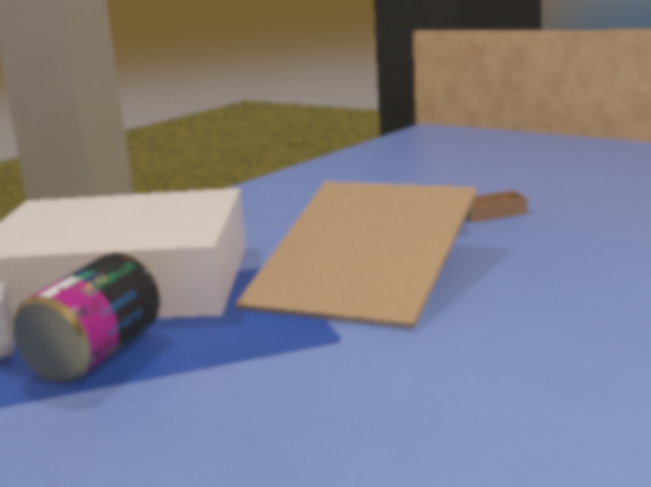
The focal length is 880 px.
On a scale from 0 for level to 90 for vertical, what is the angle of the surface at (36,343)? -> 90°
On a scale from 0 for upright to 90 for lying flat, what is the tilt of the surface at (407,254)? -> 76°
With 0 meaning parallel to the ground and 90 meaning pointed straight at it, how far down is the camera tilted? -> 19°
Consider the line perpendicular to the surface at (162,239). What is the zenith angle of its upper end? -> 1°
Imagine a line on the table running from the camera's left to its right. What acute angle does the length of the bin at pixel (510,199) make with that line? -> 17°
